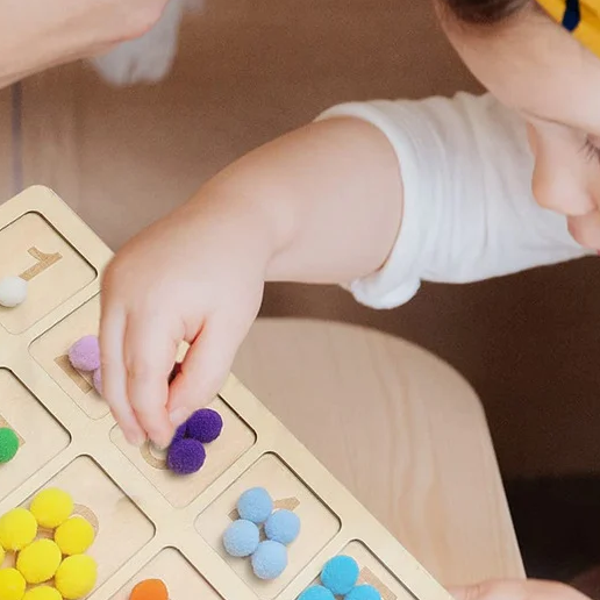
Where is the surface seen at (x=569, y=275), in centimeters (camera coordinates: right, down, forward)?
(22, -2, 89)

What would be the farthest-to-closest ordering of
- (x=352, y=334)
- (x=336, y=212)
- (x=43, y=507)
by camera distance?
1. (x=352, y=334)
2. (x=336, y=212)
3. (x=43, y=507)

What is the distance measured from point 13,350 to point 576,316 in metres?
0.53

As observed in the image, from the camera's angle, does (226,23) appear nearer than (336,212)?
No

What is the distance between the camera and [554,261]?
710 mm

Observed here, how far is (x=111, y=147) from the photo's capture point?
78cm

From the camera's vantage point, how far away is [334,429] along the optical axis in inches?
26.6

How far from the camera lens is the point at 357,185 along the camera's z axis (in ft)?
2.05

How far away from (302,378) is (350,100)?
0.22 metres

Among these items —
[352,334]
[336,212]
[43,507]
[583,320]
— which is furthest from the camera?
[583,320]

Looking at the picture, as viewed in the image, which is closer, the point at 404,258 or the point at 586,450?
the point at 404,258

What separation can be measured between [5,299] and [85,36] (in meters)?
0.15

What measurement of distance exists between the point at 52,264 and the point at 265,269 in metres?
0.11

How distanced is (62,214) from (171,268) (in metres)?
0.11

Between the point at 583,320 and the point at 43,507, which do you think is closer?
the point at 43,507

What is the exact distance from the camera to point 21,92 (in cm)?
74

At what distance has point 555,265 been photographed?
0.89m

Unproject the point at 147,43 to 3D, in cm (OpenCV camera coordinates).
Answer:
(-10, -17, 73)

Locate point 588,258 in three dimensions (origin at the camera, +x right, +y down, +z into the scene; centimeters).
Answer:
(23, -3, 87)

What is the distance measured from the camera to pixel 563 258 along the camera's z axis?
709 millimetres

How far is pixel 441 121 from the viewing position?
668mm

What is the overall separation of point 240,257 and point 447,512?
0.21m

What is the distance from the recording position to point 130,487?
0.53 metres
